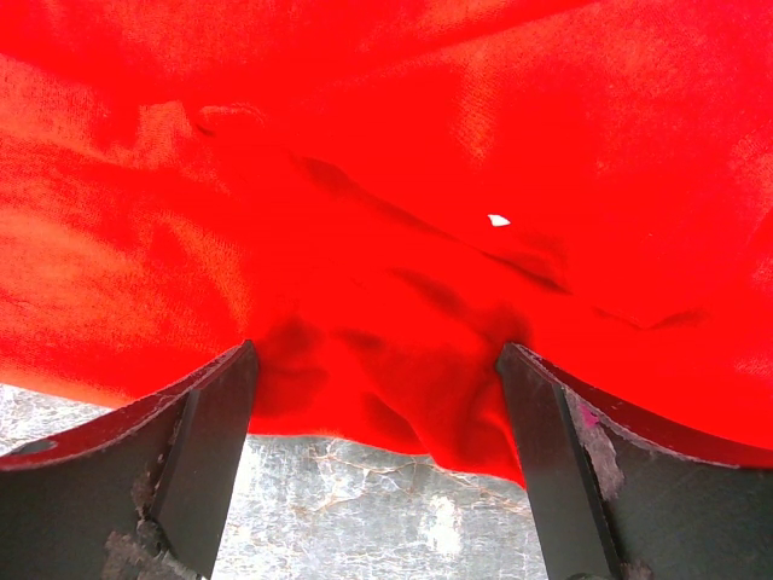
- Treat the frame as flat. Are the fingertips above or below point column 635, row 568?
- Above.
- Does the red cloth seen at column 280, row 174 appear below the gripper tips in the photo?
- No.
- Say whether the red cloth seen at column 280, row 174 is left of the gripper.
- Yes.
